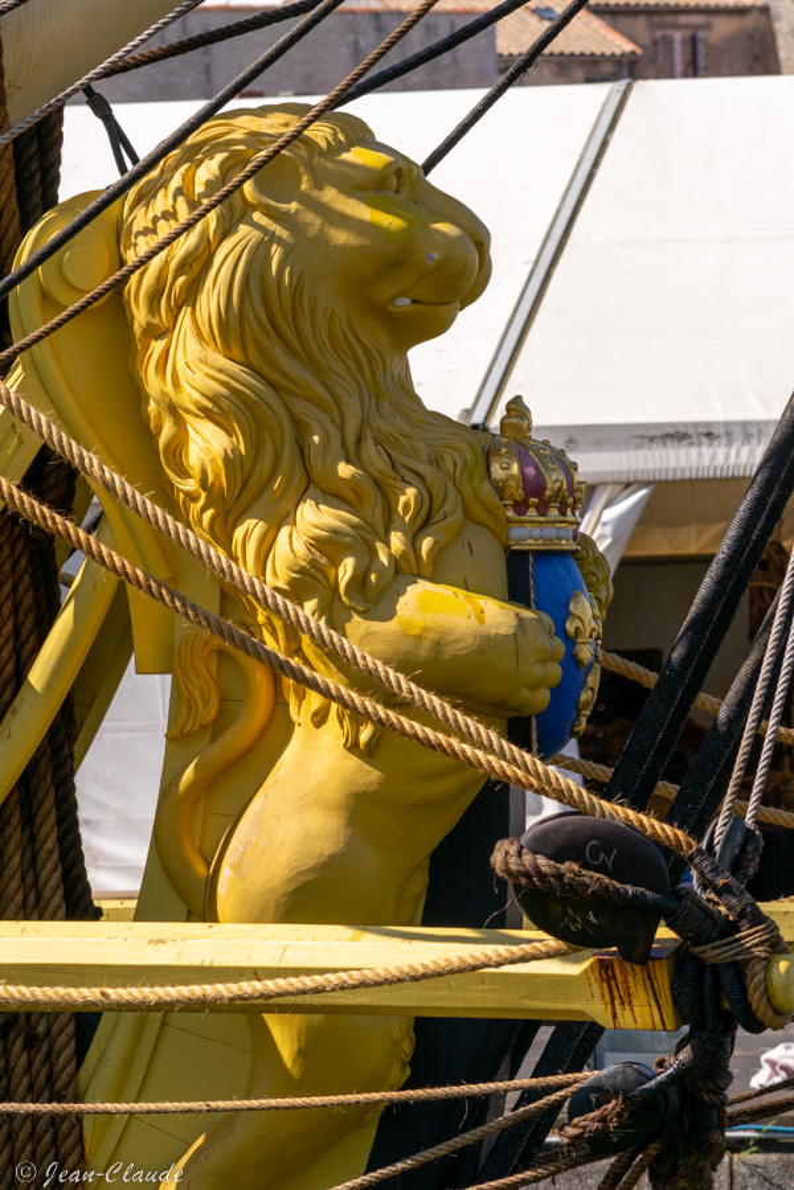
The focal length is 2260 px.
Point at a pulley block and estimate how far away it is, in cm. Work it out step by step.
Location: (602, 860)
Endpoints: (551, 816), (646, 961)
Span in the image = √((646 - 551)² + (961 - 816)²) = 173 px
True span ≈ 34.8 cm
Distance from the camera = focal length × true span / span in the image = 2260 × 34.8 / 173 = 454.6 cm
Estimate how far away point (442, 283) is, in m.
5.549
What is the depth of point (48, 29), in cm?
587.7
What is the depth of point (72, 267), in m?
5.529
